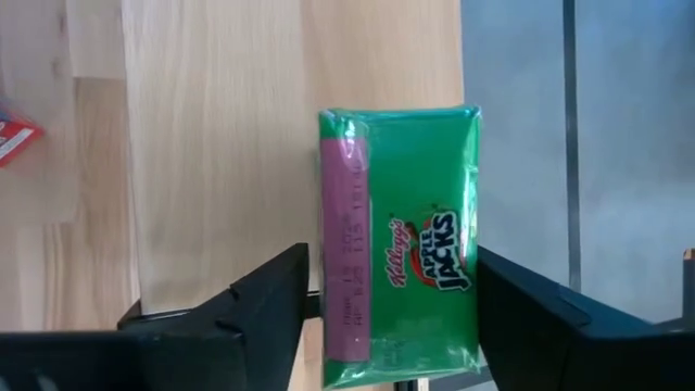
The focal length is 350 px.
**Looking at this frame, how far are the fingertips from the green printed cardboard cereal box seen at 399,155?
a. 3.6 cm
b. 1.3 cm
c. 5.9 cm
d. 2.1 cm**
a

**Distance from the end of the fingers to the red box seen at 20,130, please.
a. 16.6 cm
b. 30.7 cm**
b

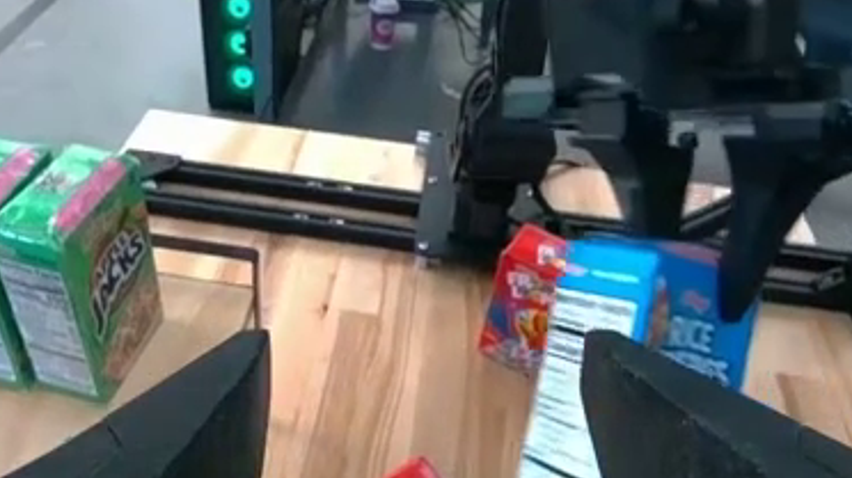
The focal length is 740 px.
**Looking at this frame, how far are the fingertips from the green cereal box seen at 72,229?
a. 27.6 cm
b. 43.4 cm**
a

